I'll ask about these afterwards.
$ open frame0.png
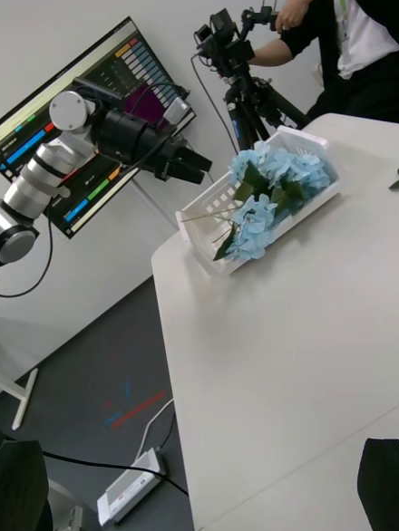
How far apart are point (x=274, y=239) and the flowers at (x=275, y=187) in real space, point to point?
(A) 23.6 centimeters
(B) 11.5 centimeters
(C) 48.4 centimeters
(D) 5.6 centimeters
(B)
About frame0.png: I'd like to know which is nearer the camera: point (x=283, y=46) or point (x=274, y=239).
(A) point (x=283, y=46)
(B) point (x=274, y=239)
(B)
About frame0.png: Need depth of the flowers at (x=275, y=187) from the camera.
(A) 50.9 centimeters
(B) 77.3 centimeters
(B)
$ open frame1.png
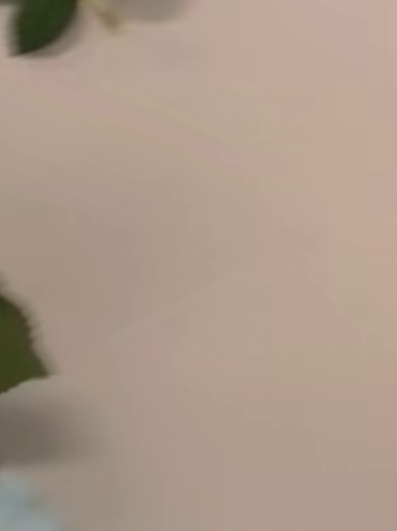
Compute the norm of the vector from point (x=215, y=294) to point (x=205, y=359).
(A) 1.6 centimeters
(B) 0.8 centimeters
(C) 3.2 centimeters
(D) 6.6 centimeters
(C)
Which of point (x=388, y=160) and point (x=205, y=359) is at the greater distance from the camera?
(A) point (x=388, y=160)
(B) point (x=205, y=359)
(A)
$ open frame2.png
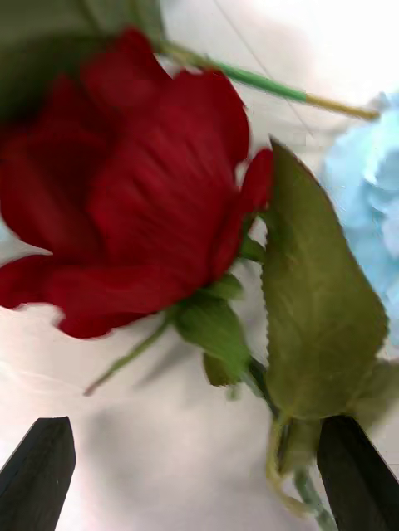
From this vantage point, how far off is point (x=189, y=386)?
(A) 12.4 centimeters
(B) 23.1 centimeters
(A)
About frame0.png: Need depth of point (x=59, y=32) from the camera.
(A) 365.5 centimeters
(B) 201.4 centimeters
(B)
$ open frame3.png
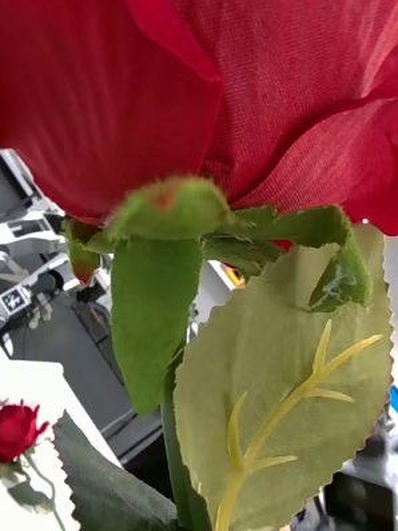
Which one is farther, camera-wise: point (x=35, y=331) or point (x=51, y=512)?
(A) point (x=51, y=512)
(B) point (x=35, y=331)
(B)
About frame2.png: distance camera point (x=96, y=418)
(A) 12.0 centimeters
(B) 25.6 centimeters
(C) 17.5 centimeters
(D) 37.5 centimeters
(A)
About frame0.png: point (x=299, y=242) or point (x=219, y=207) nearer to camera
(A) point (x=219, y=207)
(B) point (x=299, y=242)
(B)
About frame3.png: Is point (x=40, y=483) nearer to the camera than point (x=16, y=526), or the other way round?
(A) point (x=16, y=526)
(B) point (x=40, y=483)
(A)
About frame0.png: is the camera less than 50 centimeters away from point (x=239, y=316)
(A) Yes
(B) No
(B)
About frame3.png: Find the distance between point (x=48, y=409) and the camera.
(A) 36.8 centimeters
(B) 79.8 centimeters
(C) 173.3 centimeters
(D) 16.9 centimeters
(B)
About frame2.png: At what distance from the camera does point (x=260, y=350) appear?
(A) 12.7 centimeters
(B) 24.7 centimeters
(A)
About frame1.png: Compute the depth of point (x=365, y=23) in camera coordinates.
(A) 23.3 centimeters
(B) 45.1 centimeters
(B)
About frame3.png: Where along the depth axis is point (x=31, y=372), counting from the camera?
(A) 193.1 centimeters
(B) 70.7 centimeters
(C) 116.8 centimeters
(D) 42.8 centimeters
(B)
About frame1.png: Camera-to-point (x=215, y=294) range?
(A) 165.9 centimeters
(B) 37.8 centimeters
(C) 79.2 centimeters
(B)
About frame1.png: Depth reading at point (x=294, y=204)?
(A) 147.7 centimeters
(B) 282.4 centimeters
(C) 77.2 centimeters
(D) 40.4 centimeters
(D)
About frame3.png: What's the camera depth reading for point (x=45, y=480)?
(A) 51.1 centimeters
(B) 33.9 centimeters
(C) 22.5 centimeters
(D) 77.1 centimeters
(D)
